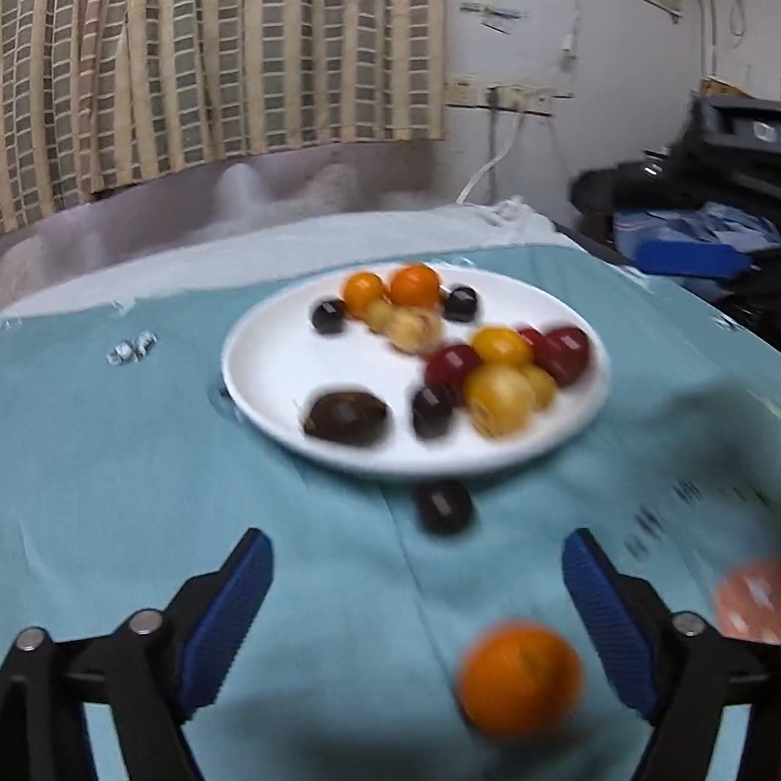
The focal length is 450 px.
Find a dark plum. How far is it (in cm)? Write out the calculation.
Position in the image: (442, 507)
Edge pixels: (417, 511), (473, 506)
Apparent size = sqrt((473 - 417)**2 + (511 - 506)**2) = 56 px
True size ~ 2.6 cm
Depth = focal length * true size / apparent size = 450 * 2.6 / 56 = 20.9 cm
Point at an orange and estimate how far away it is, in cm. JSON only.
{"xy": [521, 669], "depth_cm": 12.6}
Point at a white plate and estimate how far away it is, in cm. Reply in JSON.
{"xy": [270, 360], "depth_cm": 30.3}
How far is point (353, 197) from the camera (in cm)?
104.1
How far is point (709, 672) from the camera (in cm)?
5.4
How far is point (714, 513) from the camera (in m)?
0.201
